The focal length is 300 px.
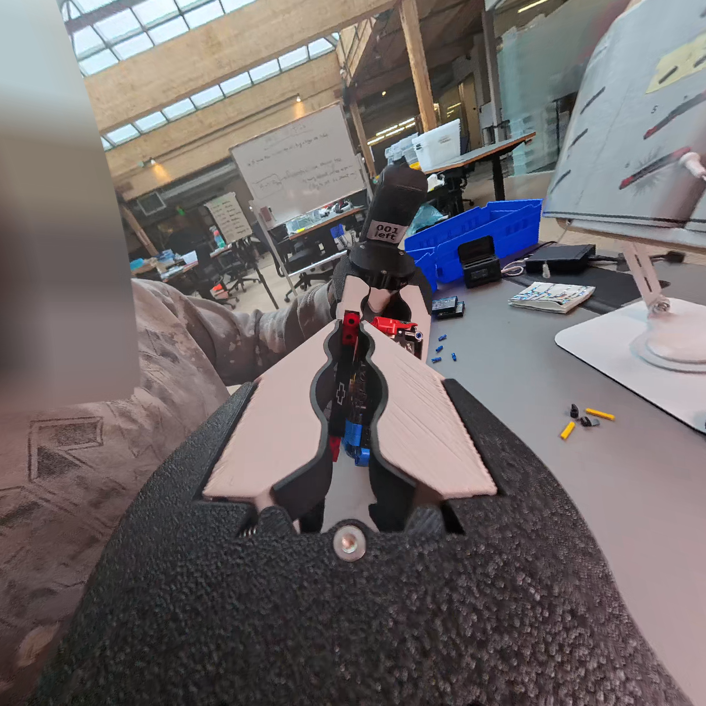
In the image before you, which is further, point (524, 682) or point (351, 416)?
point (351, 416)

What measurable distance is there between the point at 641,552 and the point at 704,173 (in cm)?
27.6

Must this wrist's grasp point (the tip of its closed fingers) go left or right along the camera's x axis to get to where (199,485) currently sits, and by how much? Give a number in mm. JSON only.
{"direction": "left", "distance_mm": 34}

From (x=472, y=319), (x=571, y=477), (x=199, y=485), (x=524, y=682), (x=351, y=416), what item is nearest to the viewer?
(x=524, y=682)

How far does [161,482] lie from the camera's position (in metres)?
0.065

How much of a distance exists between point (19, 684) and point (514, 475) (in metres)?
0.326

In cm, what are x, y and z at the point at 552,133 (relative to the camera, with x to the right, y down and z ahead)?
(314.4, -345.7, 466.8)

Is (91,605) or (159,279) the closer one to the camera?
(91,605)

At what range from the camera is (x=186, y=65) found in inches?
164.50

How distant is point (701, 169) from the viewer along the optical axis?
0.699ft

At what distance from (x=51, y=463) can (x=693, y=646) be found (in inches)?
17.18

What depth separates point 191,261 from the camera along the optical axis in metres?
4.537

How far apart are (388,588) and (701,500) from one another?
1.063ft

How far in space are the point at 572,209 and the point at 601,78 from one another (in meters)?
0.139

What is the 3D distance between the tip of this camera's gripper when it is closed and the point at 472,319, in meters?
0.472

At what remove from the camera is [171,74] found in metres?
4.178

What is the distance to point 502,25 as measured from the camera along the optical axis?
457.3cm

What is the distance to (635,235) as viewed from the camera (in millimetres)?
271

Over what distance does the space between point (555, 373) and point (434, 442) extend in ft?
1.272

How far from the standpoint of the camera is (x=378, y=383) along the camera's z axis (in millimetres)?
100

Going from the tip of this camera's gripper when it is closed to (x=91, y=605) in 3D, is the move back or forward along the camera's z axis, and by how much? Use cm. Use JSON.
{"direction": "back", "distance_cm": 10.5}

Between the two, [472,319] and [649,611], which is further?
[472,319]

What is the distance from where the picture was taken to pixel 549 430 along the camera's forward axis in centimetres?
31.8

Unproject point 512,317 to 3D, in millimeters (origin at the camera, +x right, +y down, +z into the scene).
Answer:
(281, -63, 521)

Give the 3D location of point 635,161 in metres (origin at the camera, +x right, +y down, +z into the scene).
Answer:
(0.258, -0.175, 0.271)

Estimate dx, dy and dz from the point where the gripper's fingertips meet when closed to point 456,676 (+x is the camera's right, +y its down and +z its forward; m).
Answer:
(0.013, 0.056, -0.114)

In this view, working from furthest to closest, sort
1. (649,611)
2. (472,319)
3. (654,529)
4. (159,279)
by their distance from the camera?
(159,279) > (472,319) > (654,529) > (649,611)
